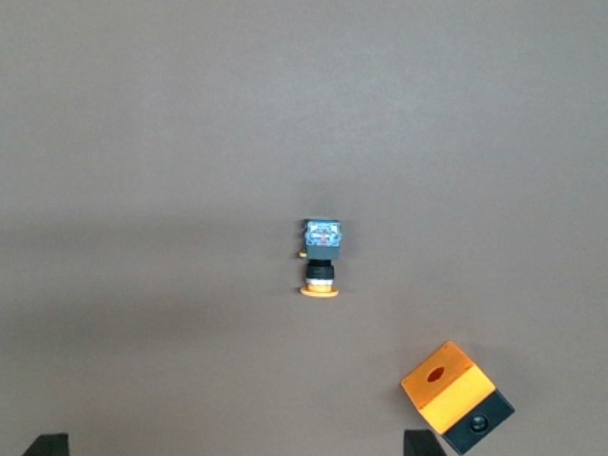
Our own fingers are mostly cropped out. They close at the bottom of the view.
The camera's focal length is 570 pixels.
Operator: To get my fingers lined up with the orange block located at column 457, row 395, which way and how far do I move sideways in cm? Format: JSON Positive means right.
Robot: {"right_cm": 19.0}
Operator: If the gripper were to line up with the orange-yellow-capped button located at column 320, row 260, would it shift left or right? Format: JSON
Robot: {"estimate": "right"}
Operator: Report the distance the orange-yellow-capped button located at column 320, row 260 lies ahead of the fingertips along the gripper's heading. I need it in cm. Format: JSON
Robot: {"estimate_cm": 41.1}
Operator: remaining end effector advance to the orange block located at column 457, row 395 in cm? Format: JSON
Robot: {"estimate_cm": 36.3}
